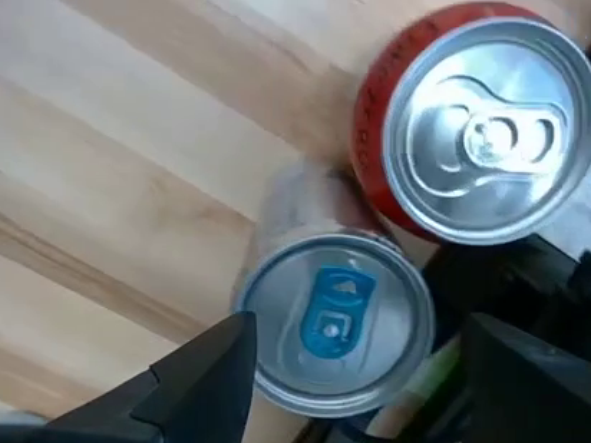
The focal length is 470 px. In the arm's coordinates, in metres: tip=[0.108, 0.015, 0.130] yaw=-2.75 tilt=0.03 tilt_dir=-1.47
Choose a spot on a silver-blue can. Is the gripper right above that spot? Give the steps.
Silver-blue can: pixel (334, 323)
Where the gripper would land: (357, 313)
Error right in the image ≈ -0.006 m
Error up in the image ≈ -0.003 m
Image right, in the arm's axes = (cos(yaw), sin(yaw)) = (cos(-2.75), sin(-2.75)) = (-0.924, -0.382)
Image up, in the arm's axes = (-sin(yaw), cos(yaw)) = (0.382, -0.924)
Move = error right * image right + error up * image up = -0.006 * (-0.924, -0.382) + (-0.003) * (0.382, -0.924) = (0.004, 0.005) m
Goal = tip + move = (0.108, 0.015) + (0.004, 0.005) = (0.112, 0.020) m
Distance to move = sqrt(0.004^2 + 0.005^2) = 0.006 m
Lined up (within 0.02 m)? 0.006 < 0.02, so yes
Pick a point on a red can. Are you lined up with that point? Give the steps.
Red can: pixel (481, 124)
Where the gripper would land: (357, 313)
Error right in the image ≈ 0.029 m
Error up in the image ≈ 0.046 m
Image right, in the arm's axes = (cos(yaw), sin(yaw)) = (cos(-2.75), sin(-2.75)) = (-0.924, -0.382)
Image up, in the arm's axes = (-sin(yaw), cos(yaw)) = (0.382, -0.924)
Move = error right * image right + error up * image up = 0.029 * (-0.924, -0.382) + 0.046 * (0.382, -0.924) = (-0.009, -0.054) m
Goal = tip + move = (0.108, 0.015) + (-0.009, -0.054) = (0.099, -0.039) m
Distance to move = sqrt((-0.009)^2 + (-0.054)^2) = 0.055 m
Lined up (within 0.02 m)? 0.055 >= 0.02, so no
